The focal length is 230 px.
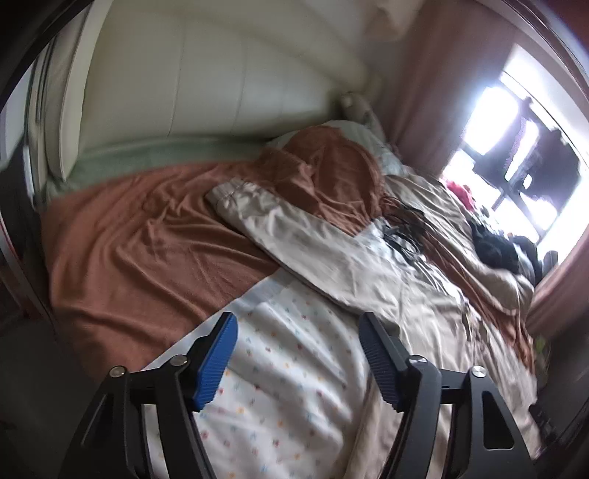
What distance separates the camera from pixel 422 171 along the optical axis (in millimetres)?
1284

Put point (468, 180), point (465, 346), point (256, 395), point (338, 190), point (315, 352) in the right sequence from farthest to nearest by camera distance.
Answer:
point (468, 180), point (338, 190), point (465, 346), point (315, 352), point (256, 395)

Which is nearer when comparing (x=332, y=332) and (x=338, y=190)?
(x=332, y=332)

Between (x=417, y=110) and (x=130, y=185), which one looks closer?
(x=130, y=185)

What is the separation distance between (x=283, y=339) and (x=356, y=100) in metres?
1.197

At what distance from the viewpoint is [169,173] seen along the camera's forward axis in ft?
1.447

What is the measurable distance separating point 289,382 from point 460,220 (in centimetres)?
145.3

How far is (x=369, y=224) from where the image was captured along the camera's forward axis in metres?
0.716

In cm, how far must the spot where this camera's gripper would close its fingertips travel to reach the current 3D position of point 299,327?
19.4

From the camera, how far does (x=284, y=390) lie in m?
0.237

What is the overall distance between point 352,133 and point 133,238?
98.3 centimetres

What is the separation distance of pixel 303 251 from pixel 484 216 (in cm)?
203.7

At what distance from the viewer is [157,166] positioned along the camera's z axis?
1.469 ft

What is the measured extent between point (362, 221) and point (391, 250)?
0.451 feet

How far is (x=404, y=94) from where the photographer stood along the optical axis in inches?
44.80

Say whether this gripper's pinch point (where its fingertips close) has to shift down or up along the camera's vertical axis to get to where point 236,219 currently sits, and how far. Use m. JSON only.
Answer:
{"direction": "up", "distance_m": 0.103}

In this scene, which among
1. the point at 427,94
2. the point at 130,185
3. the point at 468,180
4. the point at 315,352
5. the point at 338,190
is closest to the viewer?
the point at 315,352

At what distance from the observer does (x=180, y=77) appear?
1.201 ft

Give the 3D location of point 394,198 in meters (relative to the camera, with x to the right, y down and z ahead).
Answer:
(0.443, -0.259, 0.918)

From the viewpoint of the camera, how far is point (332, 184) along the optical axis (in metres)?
0.736

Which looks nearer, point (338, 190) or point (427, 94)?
point (338, 190)

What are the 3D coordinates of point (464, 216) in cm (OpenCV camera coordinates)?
(115.7, -27.3, 122.0)

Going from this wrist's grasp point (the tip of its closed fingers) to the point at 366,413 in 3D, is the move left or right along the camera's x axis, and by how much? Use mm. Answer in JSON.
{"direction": "right", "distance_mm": 91}

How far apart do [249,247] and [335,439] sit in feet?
1.062

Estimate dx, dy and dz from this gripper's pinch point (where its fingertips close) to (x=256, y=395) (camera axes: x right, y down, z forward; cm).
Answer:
(-4.3, 12.3, 9.0)

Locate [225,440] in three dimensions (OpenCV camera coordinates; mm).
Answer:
(-70, 184, 163)

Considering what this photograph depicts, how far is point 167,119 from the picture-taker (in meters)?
0.429
